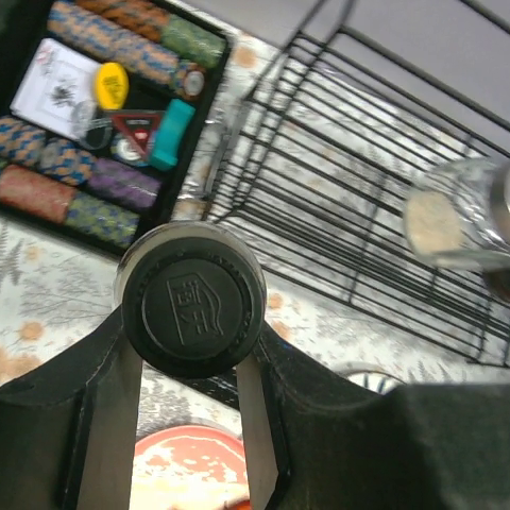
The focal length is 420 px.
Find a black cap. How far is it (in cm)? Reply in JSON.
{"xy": [194, 294], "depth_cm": 9.7}
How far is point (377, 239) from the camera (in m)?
0.55
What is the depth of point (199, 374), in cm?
9.8
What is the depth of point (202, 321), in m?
0.10
